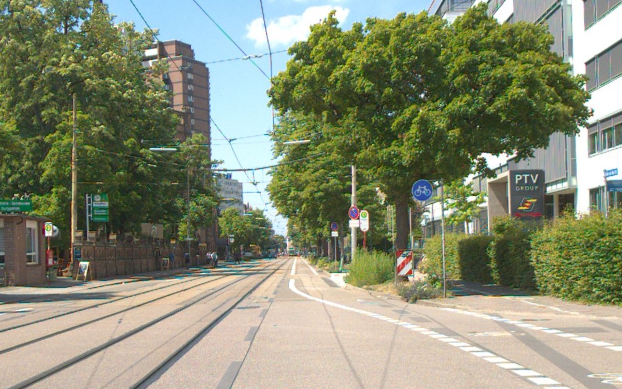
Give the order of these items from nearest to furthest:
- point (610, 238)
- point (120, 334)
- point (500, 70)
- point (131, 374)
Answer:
point (131, 374) < point (120, 334) < point (610, 238) < point (500, 70)

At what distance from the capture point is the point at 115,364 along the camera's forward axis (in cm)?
1317

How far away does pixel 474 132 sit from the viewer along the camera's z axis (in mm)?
27938

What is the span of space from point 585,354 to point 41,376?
7266 millimetres

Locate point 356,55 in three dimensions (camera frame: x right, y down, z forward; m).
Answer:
(1.44, -4.25, 30.59)

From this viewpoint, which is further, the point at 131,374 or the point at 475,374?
the point at 131,374

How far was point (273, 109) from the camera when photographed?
36.5 meters

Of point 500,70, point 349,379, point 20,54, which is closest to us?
point 349,379

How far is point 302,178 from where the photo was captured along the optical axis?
6737 cm

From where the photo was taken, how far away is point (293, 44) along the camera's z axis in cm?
3308

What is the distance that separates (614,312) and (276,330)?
7.18 meters

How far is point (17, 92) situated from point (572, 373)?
62762 mm

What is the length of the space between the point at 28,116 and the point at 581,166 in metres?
41.2

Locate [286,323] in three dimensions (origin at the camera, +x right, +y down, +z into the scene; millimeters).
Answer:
(-515, 2589, 19625)

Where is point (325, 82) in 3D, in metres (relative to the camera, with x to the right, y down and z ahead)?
(0.51, -3.78, 33.44)

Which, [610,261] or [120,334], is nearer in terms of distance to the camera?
[120,334]

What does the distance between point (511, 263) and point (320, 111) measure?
11054 millimetres

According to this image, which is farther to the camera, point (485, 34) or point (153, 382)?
point (485, 34)

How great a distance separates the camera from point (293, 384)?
10.6m

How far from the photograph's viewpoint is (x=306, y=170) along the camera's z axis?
7102 centimetres

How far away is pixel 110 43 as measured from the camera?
7034 cm

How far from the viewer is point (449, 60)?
29185 millimetres

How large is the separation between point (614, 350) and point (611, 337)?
6.19 ft
